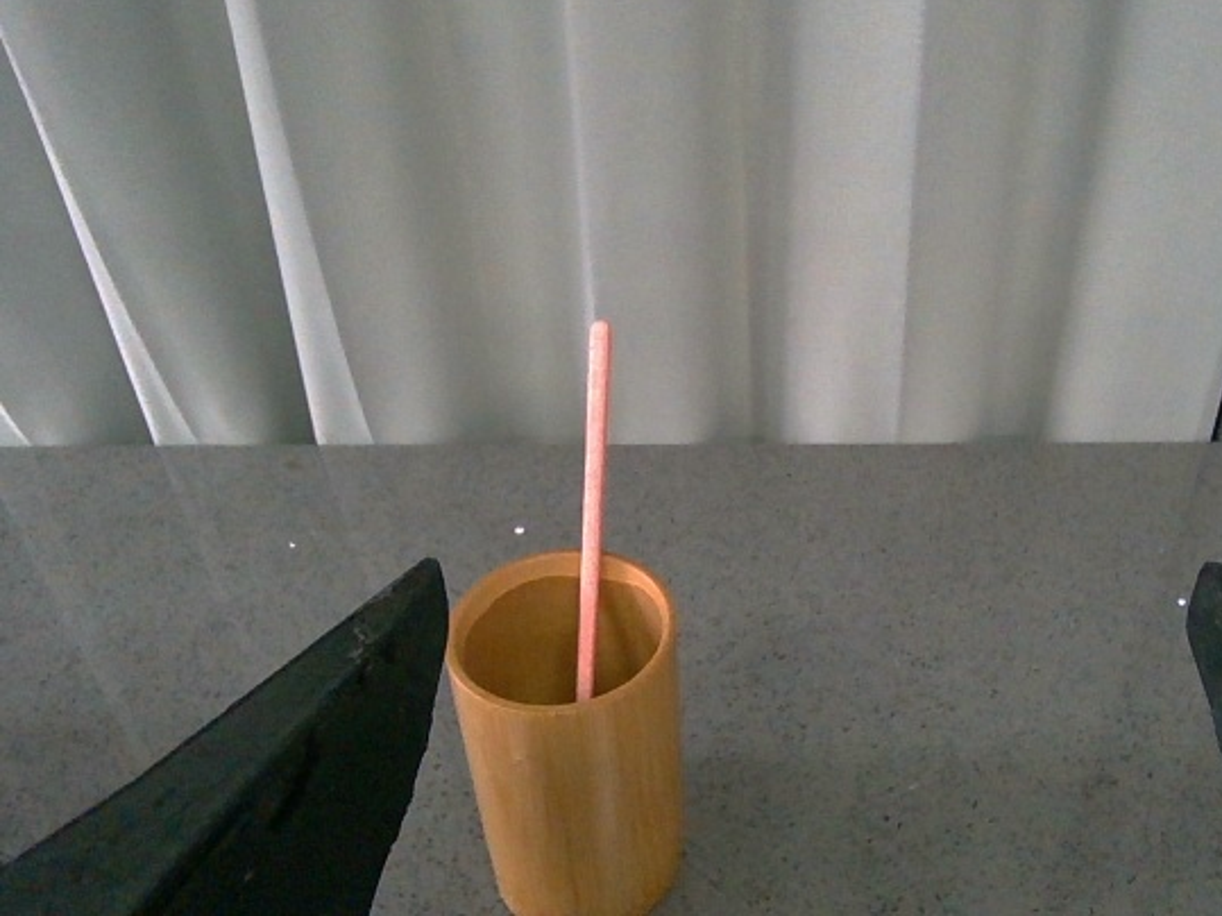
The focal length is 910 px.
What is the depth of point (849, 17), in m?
0.51
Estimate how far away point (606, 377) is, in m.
0.35
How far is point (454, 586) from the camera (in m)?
0.53
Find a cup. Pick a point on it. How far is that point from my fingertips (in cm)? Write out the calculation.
Where the fingertips would meet: at (797, 586), depth ≈ 10.0 cm
Cup: at (576, 781), depth ≈ 30.1 cm
Ahead = object depth - fingertip depth = 30.1 - 10.0 = 20.1 cm
Right of the fingertips ≈ -5.8 cm
Down from the fingertips ≈ 11.1 cm
Distance = √(ahead² + right² + down²) = √(20.1² + (-5.8)² + 11.1²) = 23.7 cm
